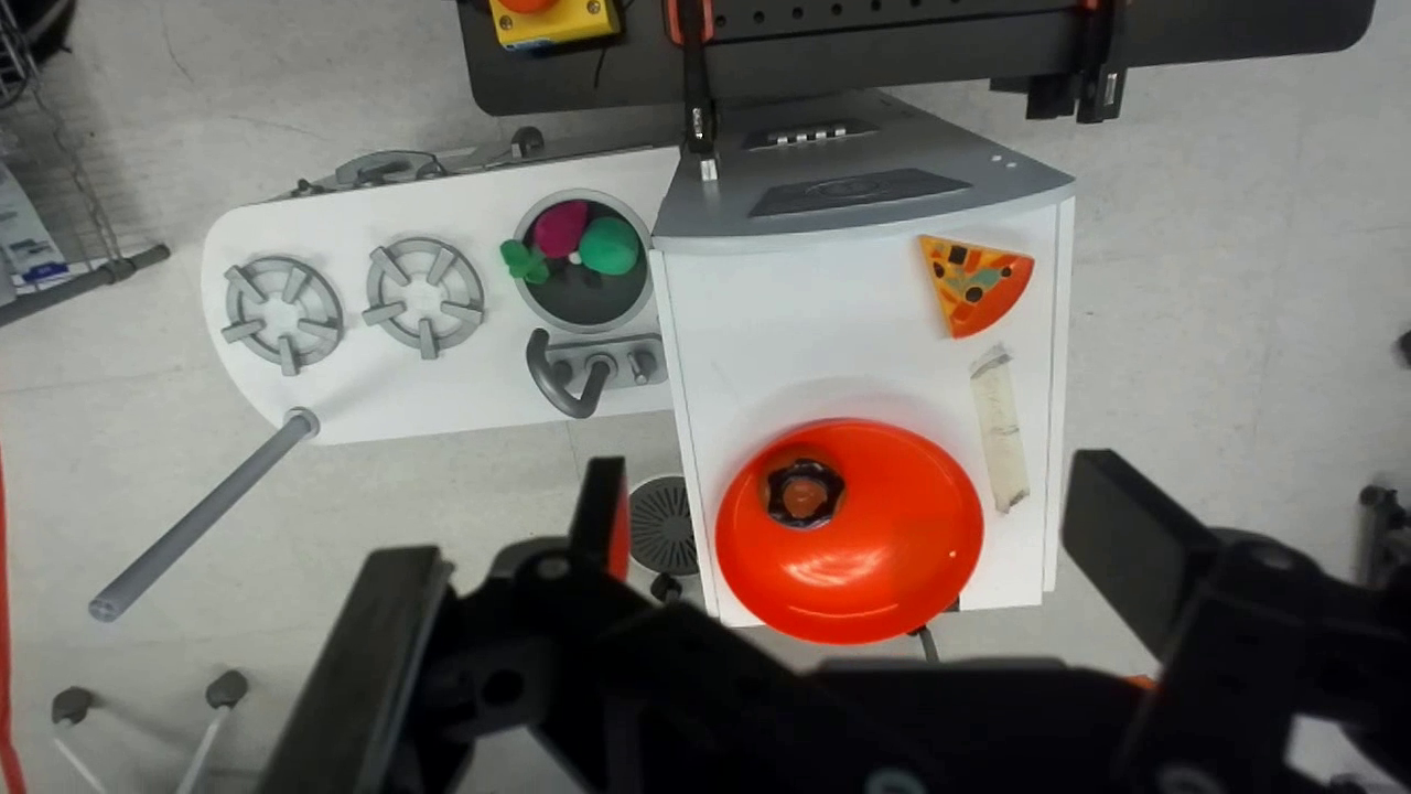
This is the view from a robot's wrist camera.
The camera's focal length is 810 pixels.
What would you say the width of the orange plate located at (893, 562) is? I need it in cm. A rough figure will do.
18 centimetres.
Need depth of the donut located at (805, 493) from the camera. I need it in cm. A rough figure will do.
55 centimetres.
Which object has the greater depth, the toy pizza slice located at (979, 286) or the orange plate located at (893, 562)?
The orange plate.
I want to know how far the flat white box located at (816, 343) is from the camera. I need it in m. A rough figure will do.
0.53 metres.
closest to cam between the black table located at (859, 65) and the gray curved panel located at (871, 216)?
The gray curved panel.
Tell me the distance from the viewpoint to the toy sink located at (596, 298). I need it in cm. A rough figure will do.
94 centimetres.
